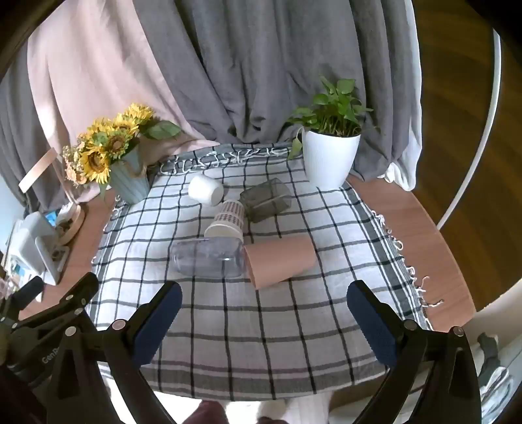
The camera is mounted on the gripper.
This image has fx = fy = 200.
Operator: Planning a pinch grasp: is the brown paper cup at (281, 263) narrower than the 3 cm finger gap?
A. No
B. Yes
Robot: A. No
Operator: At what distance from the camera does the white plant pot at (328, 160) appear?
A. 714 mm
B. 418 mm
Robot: B. 418 mm
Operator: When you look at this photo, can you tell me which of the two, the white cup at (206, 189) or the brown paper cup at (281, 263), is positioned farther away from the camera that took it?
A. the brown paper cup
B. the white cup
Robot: B. the white cup
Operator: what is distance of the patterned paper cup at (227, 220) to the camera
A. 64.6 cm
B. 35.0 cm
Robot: B. 35.0 cm
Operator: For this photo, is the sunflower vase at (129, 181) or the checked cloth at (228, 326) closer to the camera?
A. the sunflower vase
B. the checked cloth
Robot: B. the checked cloth
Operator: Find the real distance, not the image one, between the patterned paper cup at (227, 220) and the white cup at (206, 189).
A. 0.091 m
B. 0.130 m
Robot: B. 0.130 m
